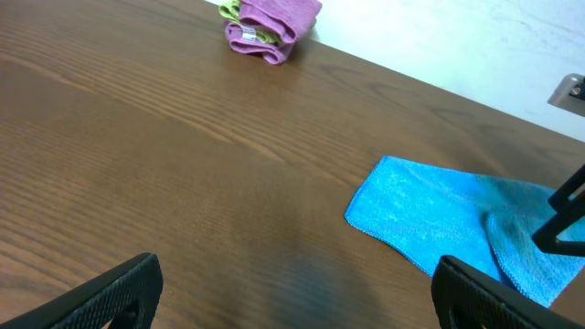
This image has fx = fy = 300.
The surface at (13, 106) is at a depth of 11 inches.
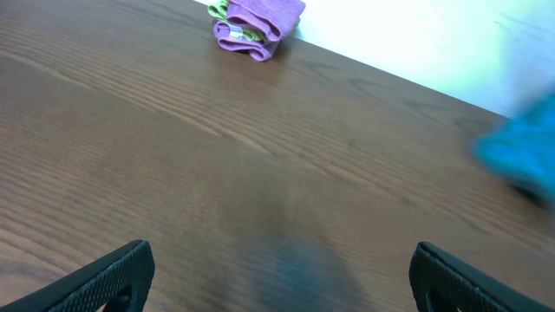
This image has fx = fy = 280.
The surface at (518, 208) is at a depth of 15 inches.
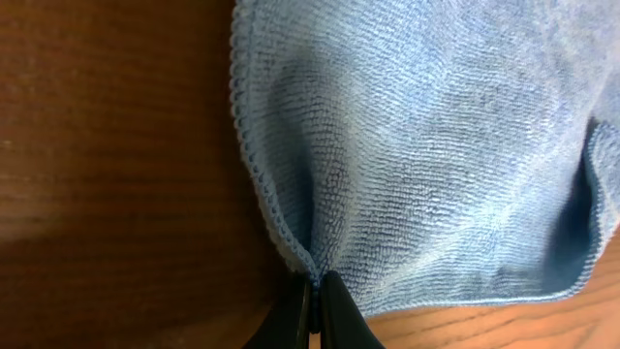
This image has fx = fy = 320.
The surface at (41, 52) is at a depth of 3 inches.
